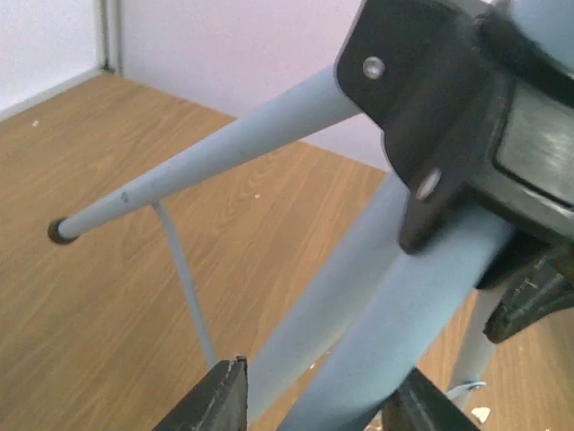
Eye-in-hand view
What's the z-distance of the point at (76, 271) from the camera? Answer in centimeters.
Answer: Along the camera's viewing axis, the point at (76, 271) is 38.8 cm out.
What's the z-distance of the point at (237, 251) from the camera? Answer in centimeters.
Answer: Along the camera's viewing axis, the point at (237, 251) is 44.7 cm out.
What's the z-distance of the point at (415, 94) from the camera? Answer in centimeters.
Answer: Along the camera's viewing axis, the point at (415, 94) is 8.0 cm out.
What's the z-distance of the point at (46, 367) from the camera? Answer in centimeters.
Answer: Along the camera's viewing axis, the point at (46, 367) is 31.9 cm out.
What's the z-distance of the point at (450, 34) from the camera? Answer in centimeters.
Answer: Along the camera's viewing axis, the point at (450, 34) is 7.4 cm out.
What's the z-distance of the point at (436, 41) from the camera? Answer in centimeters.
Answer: Along the camera's viewing axis, the point at (436, 41) is 7.7 cm out.
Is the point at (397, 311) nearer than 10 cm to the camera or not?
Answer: yes
